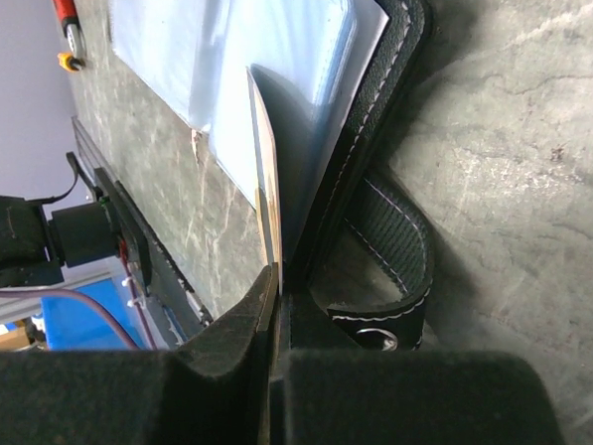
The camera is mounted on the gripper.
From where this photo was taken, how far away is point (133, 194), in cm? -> ~40.7 centimetres
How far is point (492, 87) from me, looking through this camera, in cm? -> ~7.6 centimetres
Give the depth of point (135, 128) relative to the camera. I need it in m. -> ~0.329 metres
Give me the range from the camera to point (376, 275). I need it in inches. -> ~4.6 inches
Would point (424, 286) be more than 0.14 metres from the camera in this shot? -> no
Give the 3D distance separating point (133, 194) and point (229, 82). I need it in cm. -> ~29.0 centimetres
